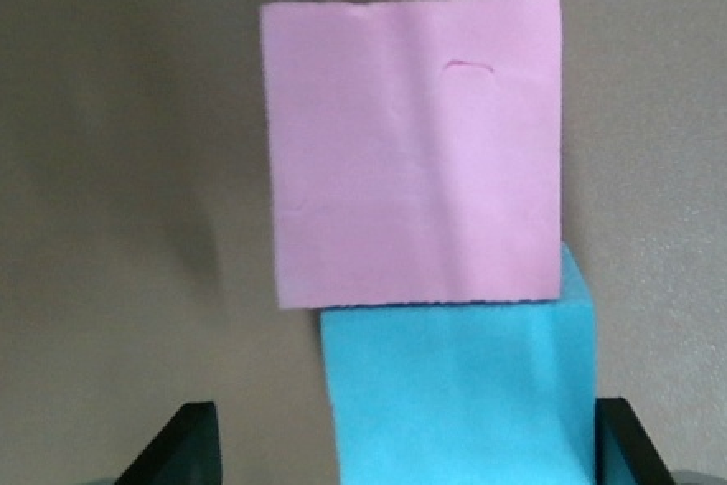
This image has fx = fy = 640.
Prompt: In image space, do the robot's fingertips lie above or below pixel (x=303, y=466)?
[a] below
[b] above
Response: [b] above

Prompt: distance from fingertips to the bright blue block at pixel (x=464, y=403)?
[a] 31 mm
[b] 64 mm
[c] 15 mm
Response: [a] 31 mm

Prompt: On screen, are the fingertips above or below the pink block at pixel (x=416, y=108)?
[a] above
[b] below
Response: [b] below

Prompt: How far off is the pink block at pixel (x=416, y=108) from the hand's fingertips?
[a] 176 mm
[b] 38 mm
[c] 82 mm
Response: [c] 82 mm

